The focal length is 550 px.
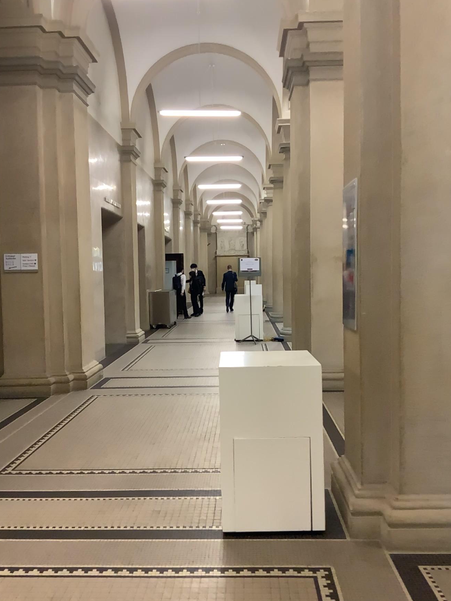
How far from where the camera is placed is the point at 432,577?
2766 mm

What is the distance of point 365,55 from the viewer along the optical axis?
3.11 meters

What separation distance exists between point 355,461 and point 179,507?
1.16 m

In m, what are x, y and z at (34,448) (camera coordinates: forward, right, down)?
(4.78, -1.65, 1.28)

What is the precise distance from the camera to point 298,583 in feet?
8.92

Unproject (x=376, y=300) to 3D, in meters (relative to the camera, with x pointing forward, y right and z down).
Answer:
(3.23, 0.88, 0.00)

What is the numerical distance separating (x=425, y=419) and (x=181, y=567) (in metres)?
1.54

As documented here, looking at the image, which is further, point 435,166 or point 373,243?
point 373,243

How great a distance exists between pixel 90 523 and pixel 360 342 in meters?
1.98

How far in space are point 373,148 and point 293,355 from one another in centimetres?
129

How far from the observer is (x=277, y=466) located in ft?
10.5

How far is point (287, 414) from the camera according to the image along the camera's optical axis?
3195 millimetres

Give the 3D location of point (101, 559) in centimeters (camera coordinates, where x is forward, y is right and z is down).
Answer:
(297, -66, 139)

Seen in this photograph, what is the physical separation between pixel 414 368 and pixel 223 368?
43.2 inches

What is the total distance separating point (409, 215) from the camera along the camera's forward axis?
3069mm

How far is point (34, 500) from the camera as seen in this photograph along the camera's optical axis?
376cm

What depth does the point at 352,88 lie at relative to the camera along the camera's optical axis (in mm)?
3160

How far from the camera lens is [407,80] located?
9.76 ft

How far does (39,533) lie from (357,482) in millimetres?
1909
